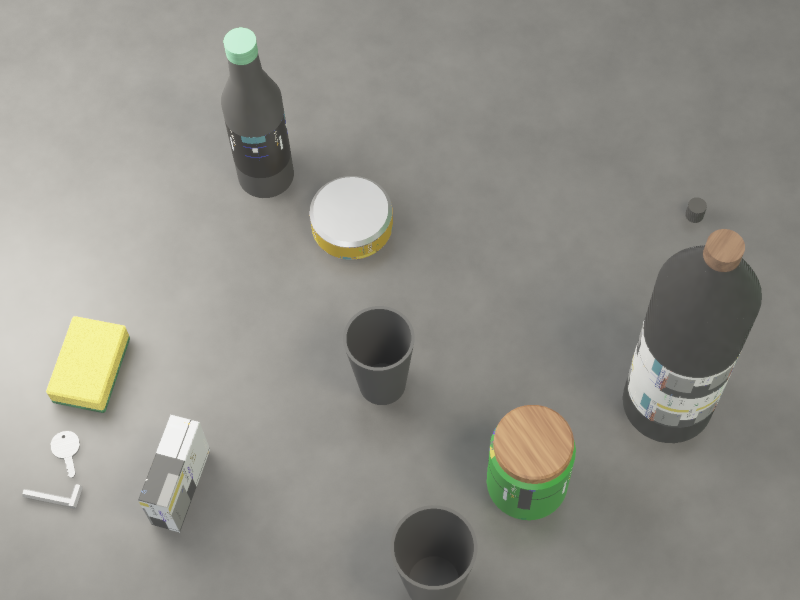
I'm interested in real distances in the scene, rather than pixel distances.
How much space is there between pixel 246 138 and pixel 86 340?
0.254 meters

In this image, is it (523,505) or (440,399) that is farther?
(440,399)

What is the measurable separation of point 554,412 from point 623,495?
5.41 inches

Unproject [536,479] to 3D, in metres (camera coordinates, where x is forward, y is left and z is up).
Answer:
(1.247, -0.119, -0.157)

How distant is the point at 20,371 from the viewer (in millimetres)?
1424

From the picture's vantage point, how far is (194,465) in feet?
4.389

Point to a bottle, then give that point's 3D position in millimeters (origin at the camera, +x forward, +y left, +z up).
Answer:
(691,338), at (1175, -240, -32)

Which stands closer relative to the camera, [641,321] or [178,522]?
[178,522]

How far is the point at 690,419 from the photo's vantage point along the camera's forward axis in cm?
132.4

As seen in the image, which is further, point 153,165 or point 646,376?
point 153,165

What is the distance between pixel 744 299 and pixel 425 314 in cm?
38.4

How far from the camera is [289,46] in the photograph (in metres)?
1.600

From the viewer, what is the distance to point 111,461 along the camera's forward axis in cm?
137.9

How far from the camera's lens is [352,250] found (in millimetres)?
1451

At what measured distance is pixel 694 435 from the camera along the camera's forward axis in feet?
4.503

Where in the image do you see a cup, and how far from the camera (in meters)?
(379,348), 1.391 meters

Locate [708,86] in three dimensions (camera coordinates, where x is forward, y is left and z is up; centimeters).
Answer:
(156.3, -33.8, 23.4)

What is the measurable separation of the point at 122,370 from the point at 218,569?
0.756ft

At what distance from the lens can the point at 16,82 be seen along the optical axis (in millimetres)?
1585
